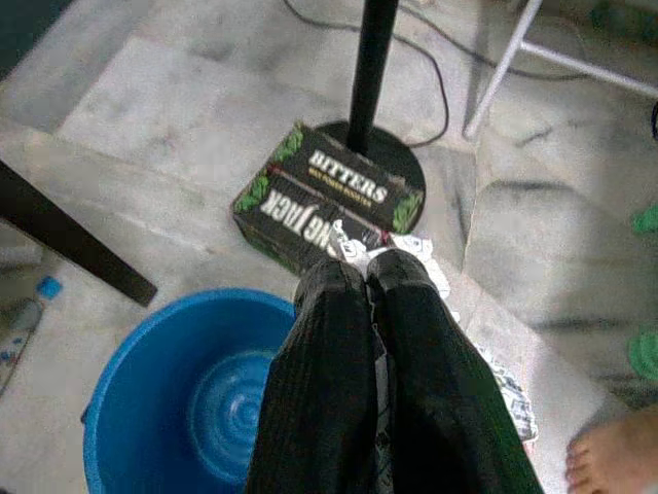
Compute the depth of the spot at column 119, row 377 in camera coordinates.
The camera is separated from the spot at column 119, row 377 by 42 centimetres.

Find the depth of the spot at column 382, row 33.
The spot at column 382, row 33 appears at a camera distance of 48 centimetres.

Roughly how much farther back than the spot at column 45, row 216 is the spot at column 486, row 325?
Taking the spot at column 45, row 216 as the reference, the spot at column 486, row 325 is farther away by 30 centimetres.

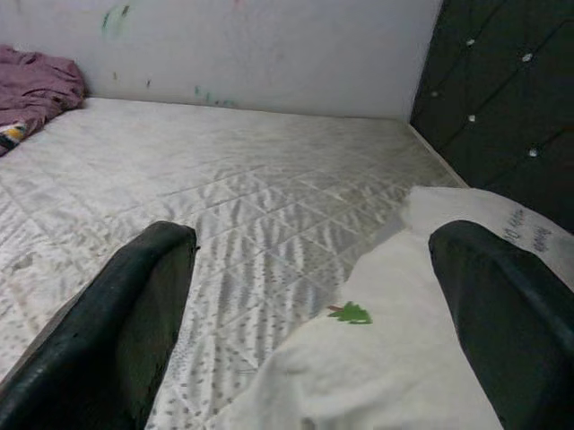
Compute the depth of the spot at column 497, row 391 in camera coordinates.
The camera is separated from the spot at column 497, row 391 by 8 centimetres.

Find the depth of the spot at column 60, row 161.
The spot at column 60, row 161 appears at a camera distance of 91 centimetres.

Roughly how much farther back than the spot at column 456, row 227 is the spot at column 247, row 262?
Taking the spot at column 456, row 227 as the reference, the spot at column 247, row 262 is farther away by 57 centimetres.

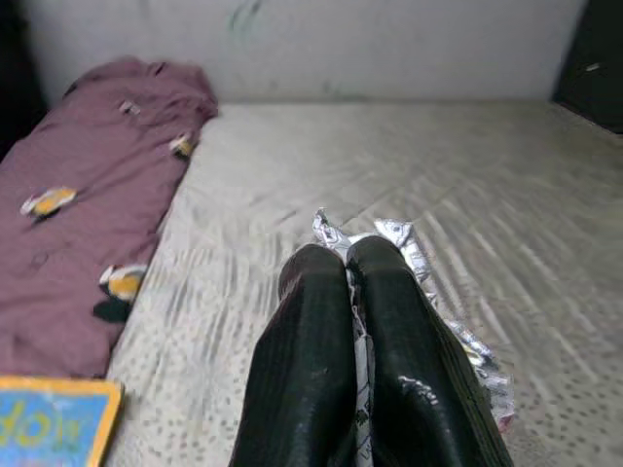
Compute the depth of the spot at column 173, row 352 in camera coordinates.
The camera is separated from the spot at column 173, row 352 by 53 centimetres.

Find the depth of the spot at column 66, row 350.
The spot at column 66, row 350 appears at a camera distance of 50 centimetres.

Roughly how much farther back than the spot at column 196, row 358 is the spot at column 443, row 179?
Taking the spot at column 196, row 358 as the reference, the spot at column 443, row 179 is farther away by 41 centimetres.

